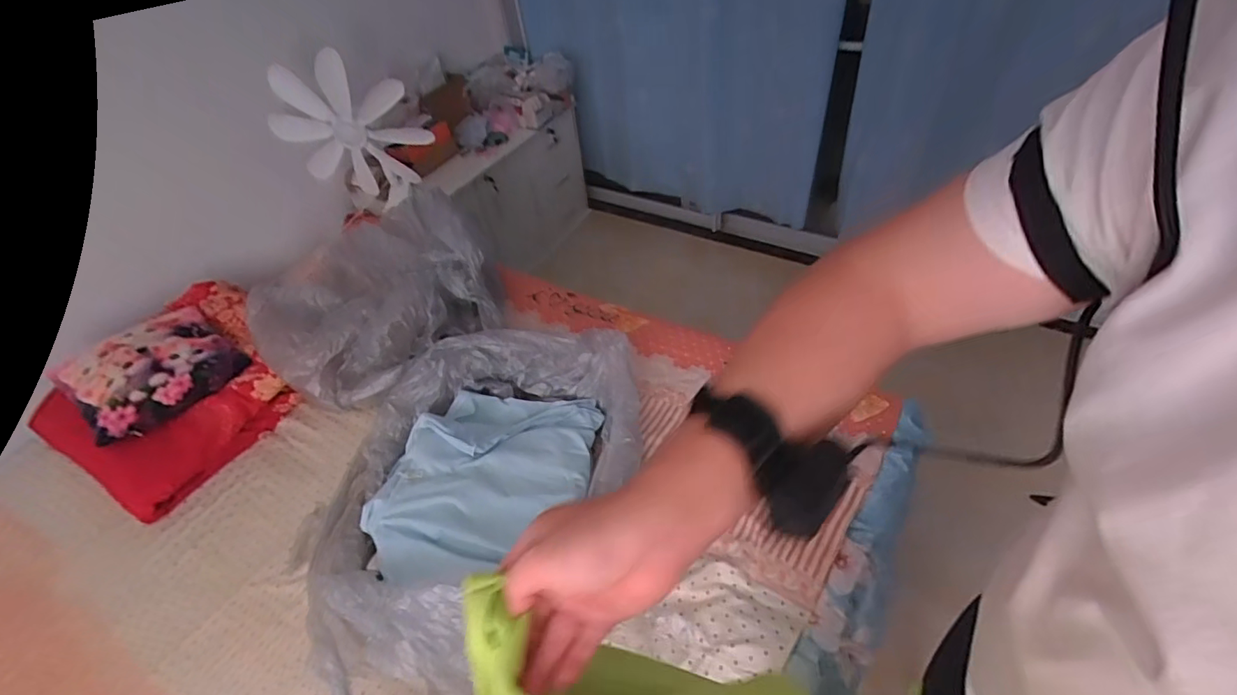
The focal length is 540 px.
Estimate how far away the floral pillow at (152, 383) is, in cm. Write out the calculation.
Opposite edges: (83, 416), (221, 331)
Physical span ≈ 37.7 cm
Span in pixels = √((221 − 83)² + (416 − 331)²) = 162 px
Distance from the camera = focal length × physical span ÷ span in pixels = 540 × 37.7 ÷ 162 = 125.7 cm
